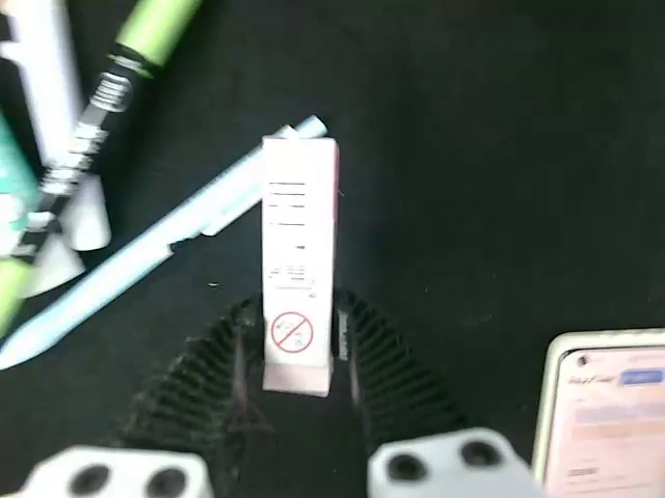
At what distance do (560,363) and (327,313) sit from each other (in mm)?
140

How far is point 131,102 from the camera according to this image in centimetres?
15.9

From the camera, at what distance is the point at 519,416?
216 mm

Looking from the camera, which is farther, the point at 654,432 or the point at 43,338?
the point at 654,432

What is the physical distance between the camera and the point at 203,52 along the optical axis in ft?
0.54

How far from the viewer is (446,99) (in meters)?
0.18

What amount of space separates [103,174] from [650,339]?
243 millimetres

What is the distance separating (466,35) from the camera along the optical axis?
18.0 centimetres

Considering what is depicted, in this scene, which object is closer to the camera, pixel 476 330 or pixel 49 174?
pixel 49 174

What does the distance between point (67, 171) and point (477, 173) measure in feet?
0.49

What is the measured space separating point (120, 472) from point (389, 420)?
1.84 inches

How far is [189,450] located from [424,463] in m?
0.04

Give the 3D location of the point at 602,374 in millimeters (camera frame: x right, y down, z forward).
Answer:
(126, 59, 216)

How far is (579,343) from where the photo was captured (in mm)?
211

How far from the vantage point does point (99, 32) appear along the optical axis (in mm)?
157

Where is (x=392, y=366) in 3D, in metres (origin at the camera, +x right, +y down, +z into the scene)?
(0.014, 0.027, 0.102)

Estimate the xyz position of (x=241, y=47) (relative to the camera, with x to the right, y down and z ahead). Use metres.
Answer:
(-0.030, -0.070, 0.166)

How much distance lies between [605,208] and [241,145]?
154 mm

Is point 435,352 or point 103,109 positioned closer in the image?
point 103,109

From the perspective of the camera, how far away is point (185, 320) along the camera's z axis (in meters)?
0.18

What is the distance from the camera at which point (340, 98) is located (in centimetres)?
17.6
